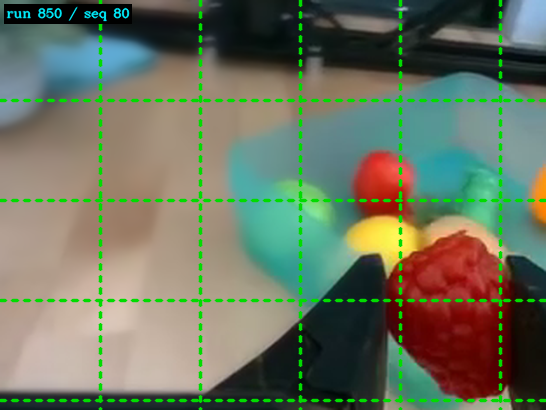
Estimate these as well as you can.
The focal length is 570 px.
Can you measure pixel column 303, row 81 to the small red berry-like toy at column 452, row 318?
Around 50.1 cm

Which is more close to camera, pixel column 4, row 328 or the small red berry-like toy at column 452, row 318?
The small red berry-like toy at column 452, row 318

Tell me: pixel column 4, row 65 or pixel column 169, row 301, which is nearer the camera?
Pixel column 169, row 301

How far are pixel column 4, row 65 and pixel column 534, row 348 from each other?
Around 40.7 cm

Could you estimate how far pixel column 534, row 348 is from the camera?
Around 7.0 cm

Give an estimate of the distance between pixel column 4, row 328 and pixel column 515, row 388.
Around 28.0 cm

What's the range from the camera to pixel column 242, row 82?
Around 55.4 cm

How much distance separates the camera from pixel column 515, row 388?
Around 7.8 cm

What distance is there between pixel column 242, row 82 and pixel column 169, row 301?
Around 28.7 cm

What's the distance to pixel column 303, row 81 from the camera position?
Around 56.8 cm

